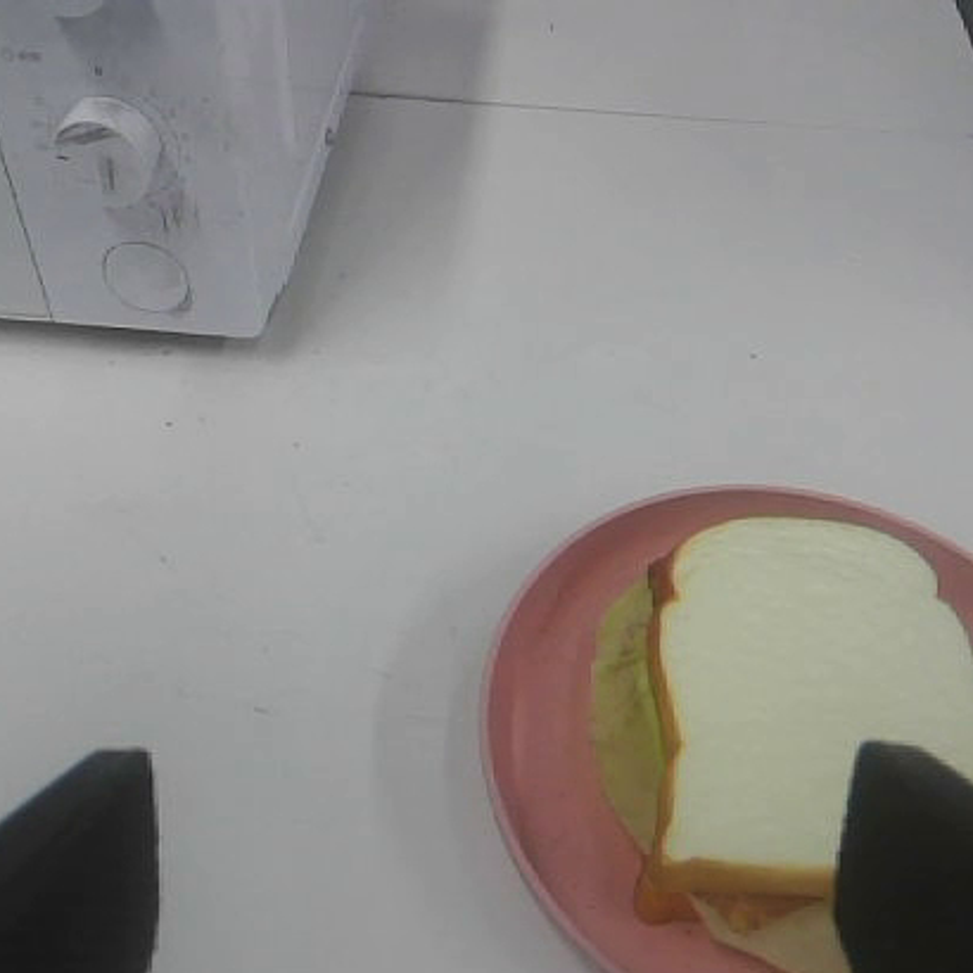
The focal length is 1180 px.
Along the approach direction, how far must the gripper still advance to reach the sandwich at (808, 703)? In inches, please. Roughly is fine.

It's 8 in.

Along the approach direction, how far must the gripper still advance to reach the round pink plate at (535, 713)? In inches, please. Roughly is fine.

It's 10 in.

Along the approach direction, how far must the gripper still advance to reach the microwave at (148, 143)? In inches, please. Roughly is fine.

It's 14 in.

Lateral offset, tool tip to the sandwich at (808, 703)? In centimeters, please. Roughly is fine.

Estimate: 10 cm to the right.

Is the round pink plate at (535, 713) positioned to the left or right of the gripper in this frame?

Right for the round pink plate at (535, 713).

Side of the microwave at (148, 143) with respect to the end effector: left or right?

Hmm, left.

